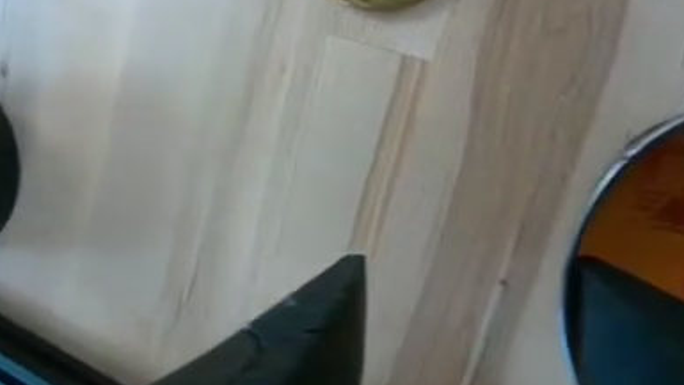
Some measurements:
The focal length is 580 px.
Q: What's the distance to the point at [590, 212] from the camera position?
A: About 16.7 centimeters.
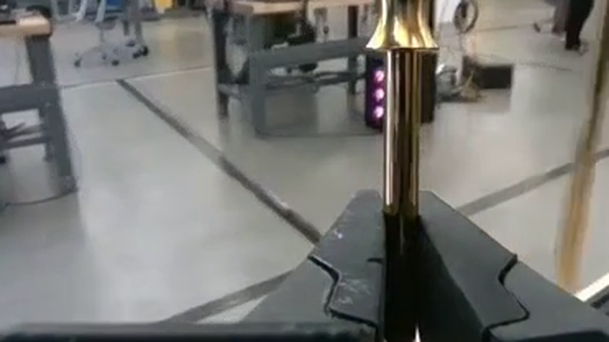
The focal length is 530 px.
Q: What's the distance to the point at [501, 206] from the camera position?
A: About 237.8 centimeters.
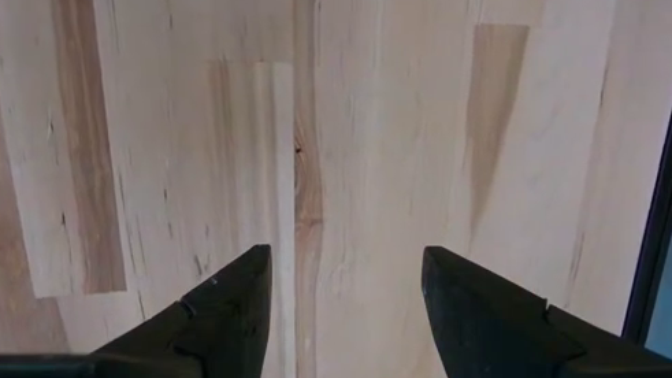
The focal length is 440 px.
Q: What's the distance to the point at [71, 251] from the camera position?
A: About 20.9 centimeters.
